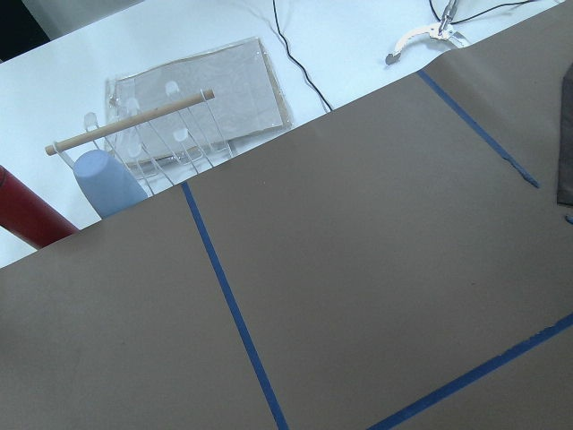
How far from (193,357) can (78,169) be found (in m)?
0.301

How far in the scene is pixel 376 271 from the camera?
0.499 metres

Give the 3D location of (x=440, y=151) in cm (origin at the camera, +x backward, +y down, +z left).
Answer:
(-56.9, -8.9, -21.0)

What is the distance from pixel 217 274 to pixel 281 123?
351 millimetres

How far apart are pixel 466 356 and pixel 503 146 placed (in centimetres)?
28.8

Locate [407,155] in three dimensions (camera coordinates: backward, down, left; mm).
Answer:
(-574, -85, -167)

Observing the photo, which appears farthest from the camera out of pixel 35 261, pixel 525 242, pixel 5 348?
pixel 35 261

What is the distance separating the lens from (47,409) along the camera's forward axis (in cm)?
47.6

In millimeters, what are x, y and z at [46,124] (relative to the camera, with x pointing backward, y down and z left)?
(-871, -193, 505)

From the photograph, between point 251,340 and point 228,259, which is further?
point 228,259

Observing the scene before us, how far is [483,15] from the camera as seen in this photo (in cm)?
84.0

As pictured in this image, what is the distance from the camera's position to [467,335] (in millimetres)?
447

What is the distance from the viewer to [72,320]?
0.528 meters

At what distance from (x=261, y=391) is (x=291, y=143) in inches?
13.46

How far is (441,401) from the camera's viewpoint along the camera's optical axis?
42.0cm

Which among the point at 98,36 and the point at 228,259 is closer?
the point at 228,259

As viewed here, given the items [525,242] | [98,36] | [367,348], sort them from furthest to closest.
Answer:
1. [98,36]
2. [525,242]
3. [367,348]

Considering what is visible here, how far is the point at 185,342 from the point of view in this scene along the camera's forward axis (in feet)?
1.612

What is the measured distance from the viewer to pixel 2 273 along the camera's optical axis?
578 mm

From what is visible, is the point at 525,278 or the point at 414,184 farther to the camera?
the point at 414,184

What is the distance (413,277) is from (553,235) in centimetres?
17.2

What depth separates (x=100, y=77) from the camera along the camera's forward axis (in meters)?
0.920

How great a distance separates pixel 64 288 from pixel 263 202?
28.9 centimetres
